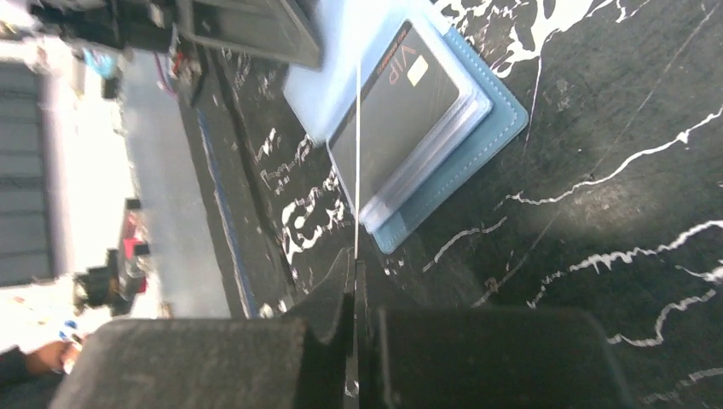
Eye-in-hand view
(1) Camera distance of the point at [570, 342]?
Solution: 3.2 cm.
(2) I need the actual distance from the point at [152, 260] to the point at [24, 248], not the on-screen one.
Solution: 167.9 cm.
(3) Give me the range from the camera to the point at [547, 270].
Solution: 14.1 cm.
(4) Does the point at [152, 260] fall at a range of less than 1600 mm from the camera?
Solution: Yes.
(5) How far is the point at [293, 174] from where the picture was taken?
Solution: 28.3 cm.
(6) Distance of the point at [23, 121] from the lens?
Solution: 214.4 cm.
